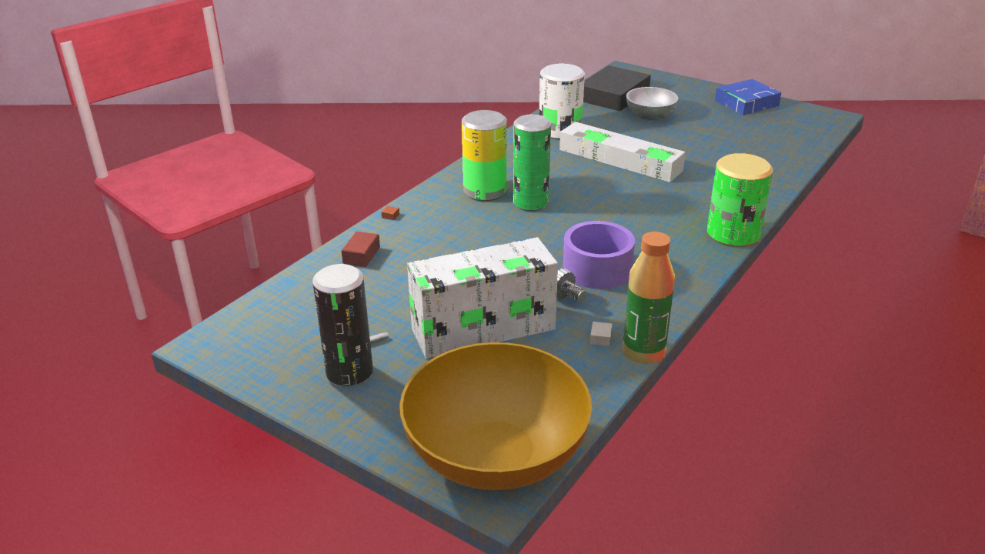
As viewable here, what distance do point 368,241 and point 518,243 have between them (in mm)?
247

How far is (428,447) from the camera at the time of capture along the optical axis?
2.928 feet

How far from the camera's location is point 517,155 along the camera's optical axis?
1.282 metres

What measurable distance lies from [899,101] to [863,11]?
459 mm

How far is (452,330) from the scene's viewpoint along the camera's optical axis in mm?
1030

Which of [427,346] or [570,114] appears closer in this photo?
[427,346]

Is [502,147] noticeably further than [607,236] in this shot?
Yes

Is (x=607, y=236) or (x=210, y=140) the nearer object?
(x=607, y=236)

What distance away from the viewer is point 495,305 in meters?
1.033

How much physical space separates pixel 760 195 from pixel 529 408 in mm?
472

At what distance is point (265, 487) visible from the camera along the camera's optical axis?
6.758 ft

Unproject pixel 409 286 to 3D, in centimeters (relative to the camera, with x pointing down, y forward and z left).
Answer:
(1.1, 104.7, 9.6)

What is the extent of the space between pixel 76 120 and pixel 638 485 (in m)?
2.938

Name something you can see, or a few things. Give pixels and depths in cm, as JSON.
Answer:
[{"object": "bottle", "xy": [649, 301], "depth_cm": 98.1}]

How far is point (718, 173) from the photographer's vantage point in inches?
47.40

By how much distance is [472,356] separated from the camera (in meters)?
0.957

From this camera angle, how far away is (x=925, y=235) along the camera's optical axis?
2.960m

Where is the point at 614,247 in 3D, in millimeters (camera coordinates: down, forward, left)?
(-40, 1209, -164)
